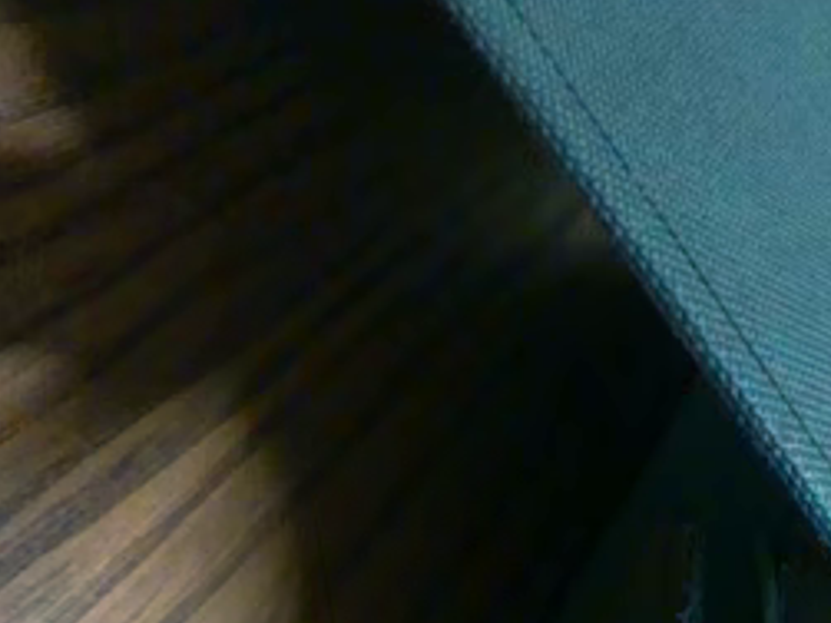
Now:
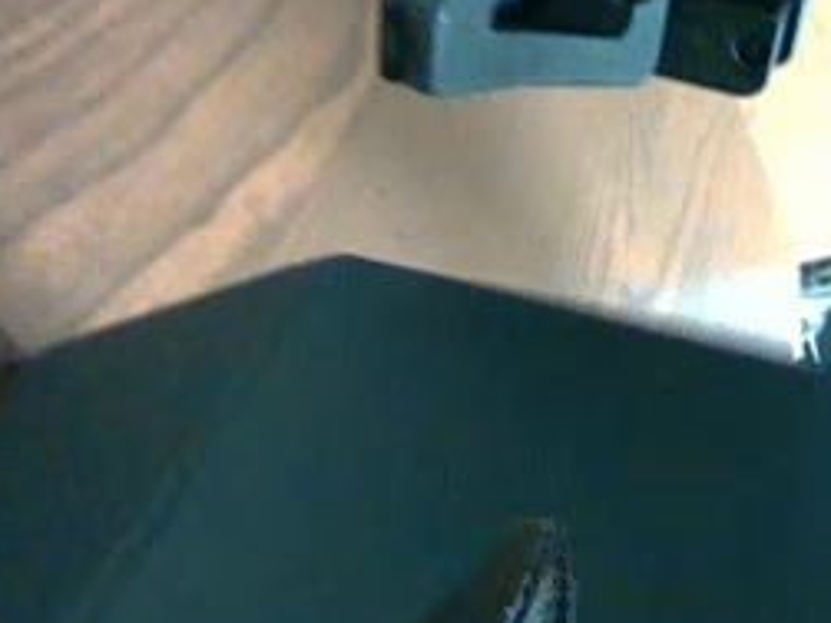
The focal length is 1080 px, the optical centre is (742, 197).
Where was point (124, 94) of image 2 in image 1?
hidden
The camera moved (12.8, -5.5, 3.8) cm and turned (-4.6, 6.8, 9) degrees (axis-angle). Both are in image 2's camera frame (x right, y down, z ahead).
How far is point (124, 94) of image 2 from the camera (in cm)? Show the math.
In image 1: hidden, so can't triangulate
Depth by eye ≈ 29.1 cm
